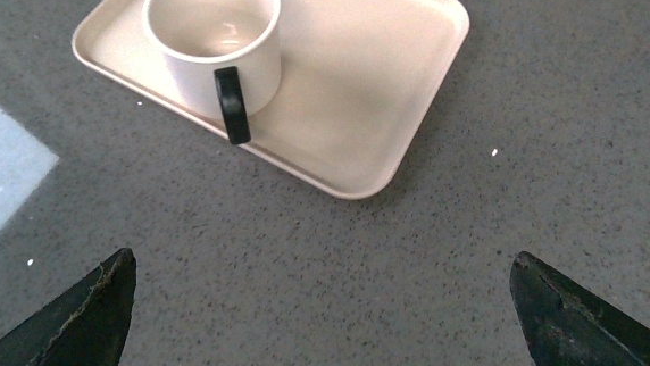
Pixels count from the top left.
How far forward must the end effector still travel before its fingertips come level with the mug?

Roughly 30.9 centimetres.

Quick check: fingertips to the plate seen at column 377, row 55, along the approach axis, how far?

Roughly 31.3 centimetres.

Check: the plate lies to the left of the end effector?

No.

Estimate the left/right move needed to align the gripper with the mug.

Left 7.1 centimetres.

